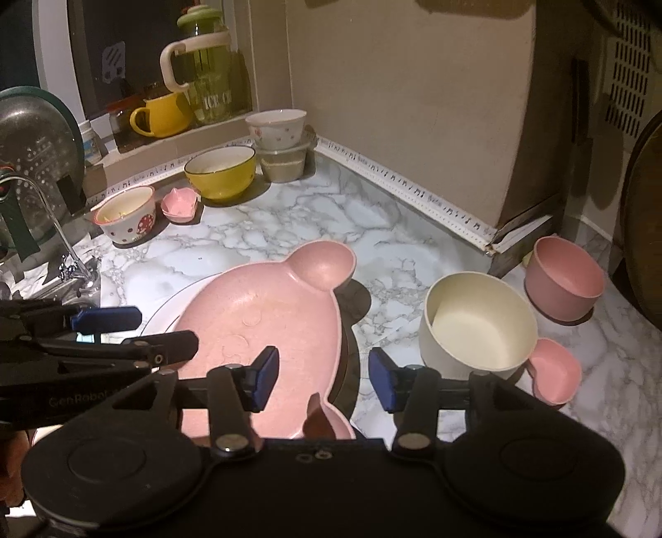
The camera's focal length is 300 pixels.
Operator: From where this photo was taken, how far away is the tiny pink dish at (x=179, y=205)? Round it. Spell it out.
Robot: Fifty centimetres.
Operator: Tell me which of the white flowered bowl at (x=277, y=128) and the glossy white plate at (x=165, y=306) is more distant from the lens.
Robot: The white flowered bowl.
Operator: I need the actual distance from the cream bowl at (x=476, y=323) to the white flowered bowl at (x=277, y=128), not the on-screen one. Round it. Spell it out.
Robot: Forty-three centimetres.
Operator: Estimate the distance from the camera to the small pink eared dish at (x=556, y=377). Round it. Spell it out.
Robot: Twenty-four centimetres.
Operator: Give me the depth of the glossy yellow bowl at (x=219, y=172). Round it. Spell it out.
Robot: Forty-five centimetres.
Operator: Which is the more faraway one, the lidded container at (x=285, y=164) or the spot at (x=392, y=298)?
Robot: The lidded container at (x=285, y=164).
Operator: How far is the spot at (x=118, y=176) from me, looking through this camera? Round it. Spell it out.
Robot: Forty-seven centimetres.
Operator: Checking: how far is the cream bowl at (x=476, y=323) from my camera right now? Round it. Spell it out.
Robot: Thirty centimetres.
